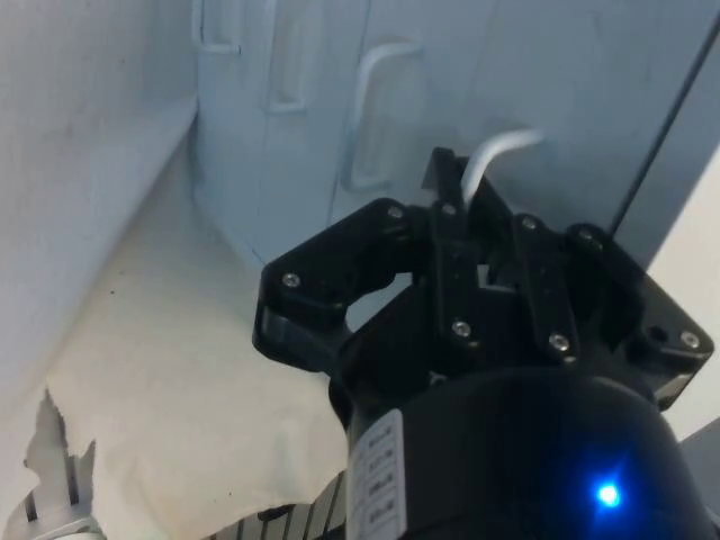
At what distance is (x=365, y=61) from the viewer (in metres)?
0.273

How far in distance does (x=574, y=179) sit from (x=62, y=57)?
326mm

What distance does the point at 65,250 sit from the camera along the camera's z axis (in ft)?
1.586

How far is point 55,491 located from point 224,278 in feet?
0.892

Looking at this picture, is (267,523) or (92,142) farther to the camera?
(267,523)

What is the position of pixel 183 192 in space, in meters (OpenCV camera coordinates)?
(-0.135, -0.068, 0.518)

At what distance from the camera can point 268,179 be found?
420 millimetres

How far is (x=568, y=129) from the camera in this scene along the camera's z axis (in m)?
0.227

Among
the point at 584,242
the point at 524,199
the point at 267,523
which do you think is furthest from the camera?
the point at 267,523

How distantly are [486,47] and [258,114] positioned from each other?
0.193 metres

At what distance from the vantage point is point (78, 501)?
686 mm

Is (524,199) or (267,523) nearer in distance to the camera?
(524,199)

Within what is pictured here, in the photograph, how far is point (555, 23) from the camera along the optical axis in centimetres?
22.3

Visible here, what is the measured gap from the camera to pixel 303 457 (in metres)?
0.873

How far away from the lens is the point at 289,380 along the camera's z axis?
29.89 inches

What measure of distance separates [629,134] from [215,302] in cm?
46.1

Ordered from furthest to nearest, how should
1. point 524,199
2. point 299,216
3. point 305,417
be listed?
1. point 305,417
2. point 299,216
3. point 524,199

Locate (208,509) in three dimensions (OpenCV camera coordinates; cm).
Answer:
(-18.6, 27.5, 83.4)

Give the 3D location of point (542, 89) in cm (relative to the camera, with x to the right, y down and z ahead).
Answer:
(6.1, -6.5, 23.2)

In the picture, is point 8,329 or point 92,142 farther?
point 8,329

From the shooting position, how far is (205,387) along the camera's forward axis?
68.4 cm

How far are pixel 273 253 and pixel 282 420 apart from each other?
1.325 ft

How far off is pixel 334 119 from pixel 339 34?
0.041 meters
